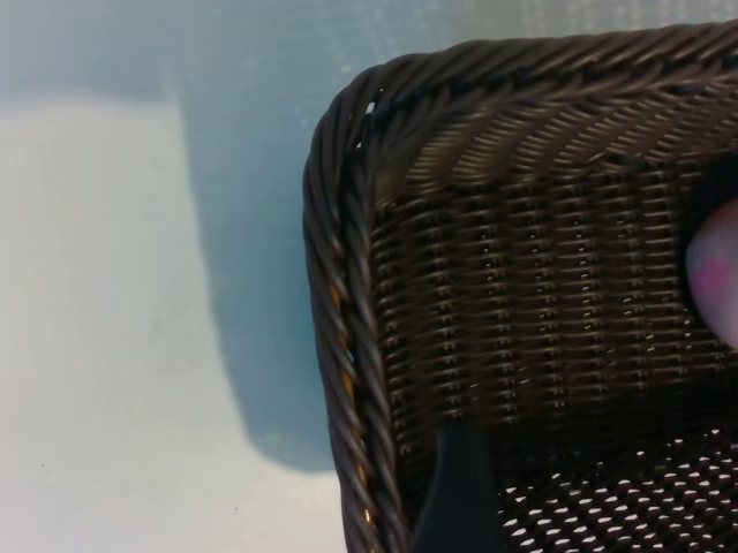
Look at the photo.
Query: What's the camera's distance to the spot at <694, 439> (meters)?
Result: 0.211m
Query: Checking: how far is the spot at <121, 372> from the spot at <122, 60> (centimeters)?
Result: 8.4cm
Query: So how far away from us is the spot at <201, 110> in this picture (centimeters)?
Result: 16.6cm
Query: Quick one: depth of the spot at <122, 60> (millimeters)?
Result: 158mm
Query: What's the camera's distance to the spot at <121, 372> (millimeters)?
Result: 166mm
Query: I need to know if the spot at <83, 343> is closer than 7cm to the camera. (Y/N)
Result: N
